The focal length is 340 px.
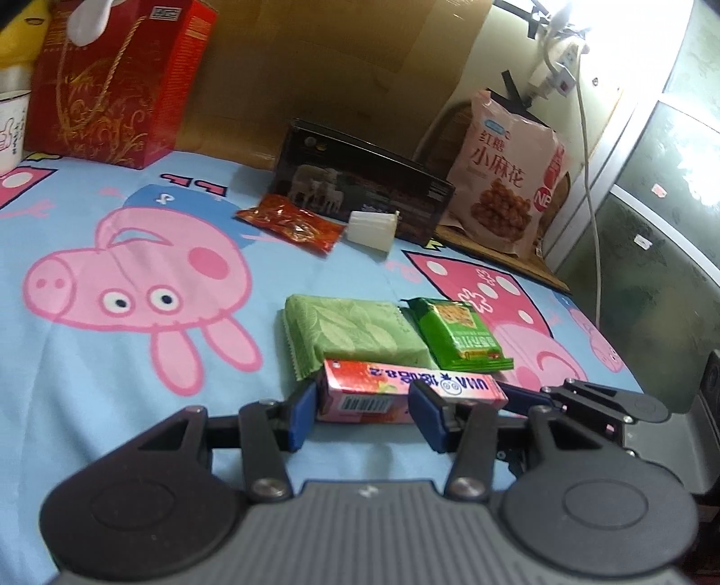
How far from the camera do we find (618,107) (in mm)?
494

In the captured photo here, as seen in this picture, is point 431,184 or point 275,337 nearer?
point 275,337

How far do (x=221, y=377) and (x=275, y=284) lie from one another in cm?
8.9

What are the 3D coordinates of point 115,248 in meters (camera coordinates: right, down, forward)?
(-0.169, -0.041, 0.175)

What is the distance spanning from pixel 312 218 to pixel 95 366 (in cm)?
24.0

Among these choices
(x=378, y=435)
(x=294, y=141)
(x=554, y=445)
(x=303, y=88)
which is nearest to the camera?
(x=554, y=445)

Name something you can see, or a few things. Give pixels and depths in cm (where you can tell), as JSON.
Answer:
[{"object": "long pink candy box", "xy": [405, 390]}, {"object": "pale green packet", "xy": [356, 333], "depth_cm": 17.2}, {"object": "red gift bag", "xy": [113, 81]}, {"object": "bright green cracker packet", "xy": [464, 333], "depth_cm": 23.8}, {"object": "red sachet", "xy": [293, 223], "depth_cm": 28.4}, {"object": "pink snack bag", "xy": [509, 176], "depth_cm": 46.1}]

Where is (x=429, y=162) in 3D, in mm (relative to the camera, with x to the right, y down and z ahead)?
(101, -241, 509)

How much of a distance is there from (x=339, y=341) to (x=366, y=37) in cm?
41.9

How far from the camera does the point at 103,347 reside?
0.124m

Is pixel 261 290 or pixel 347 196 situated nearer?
pixel 261 290

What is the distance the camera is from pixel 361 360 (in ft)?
0.538

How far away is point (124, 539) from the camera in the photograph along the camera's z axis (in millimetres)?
36

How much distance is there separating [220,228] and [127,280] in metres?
0.099

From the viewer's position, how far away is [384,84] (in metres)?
0.397

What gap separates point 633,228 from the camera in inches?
19.96

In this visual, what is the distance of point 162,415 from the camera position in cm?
11.9

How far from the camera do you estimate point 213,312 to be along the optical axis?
17.8 cm
